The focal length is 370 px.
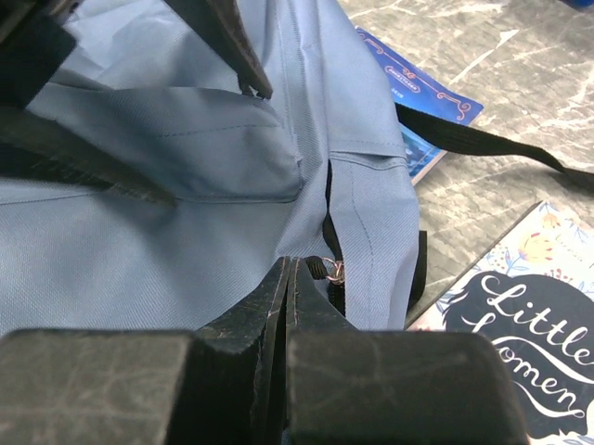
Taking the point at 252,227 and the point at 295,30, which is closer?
the point at 252,227

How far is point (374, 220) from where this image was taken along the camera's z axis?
18.8cm

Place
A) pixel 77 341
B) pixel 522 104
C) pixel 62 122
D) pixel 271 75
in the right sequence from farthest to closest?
pixel 522 104, pixel 271 75, pixel 62 122, pixel 77 341

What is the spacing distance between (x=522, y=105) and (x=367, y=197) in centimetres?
24.9

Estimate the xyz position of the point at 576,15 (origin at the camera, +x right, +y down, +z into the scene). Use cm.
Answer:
(28.0, -21.2, 37.2)

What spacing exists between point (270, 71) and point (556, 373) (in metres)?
0.28

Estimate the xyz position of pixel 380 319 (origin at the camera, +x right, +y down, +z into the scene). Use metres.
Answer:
(0.034, 0.045, 0.164)

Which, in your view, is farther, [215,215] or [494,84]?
[494,84]

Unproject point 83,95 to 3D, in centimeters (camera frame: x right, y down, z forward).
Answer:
(-10.4, -5.9, 16.9)

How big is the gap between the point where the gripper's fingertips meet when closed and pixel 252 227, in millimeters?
51

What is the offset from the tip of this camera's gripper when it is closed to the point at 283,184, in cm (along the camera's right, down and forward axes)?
(-0.6, -3.7, 4.5)

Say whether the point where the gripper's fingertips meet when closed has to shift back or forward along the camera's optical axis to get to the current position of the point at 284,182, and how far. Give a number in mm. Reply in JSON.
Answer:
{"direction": "forward", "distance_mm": 44}

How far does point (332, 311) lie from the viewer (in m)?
0.09

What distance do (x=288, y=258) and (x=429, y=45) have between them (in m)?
0.33

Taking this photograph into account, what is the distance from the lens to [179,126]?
0.18 metres

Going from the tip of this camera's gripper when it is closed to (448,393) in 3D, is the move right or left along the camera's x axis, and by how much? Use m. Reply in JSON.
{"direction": "right", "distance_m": 0.017}

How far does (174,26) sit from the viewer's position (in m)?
0.22

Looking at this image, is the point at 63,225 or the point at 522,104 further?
the point at 522,104

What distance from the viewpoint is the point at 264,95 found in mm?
184

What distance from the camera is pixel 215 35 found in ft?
0.51

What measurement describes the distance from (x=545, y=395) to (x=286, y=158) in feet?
0.79

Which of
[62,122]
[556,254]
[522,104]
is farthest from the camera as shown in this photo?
[522,104]

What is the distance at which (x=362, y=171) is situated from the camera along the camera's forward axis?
20.8 centimetres

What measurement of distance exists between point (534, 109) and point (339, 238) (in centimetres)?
28.7

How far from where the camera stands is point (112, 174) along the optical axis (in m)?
0.15

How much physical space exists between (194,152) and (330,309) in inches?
4.93

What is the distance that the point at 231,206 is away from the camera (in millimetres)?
199
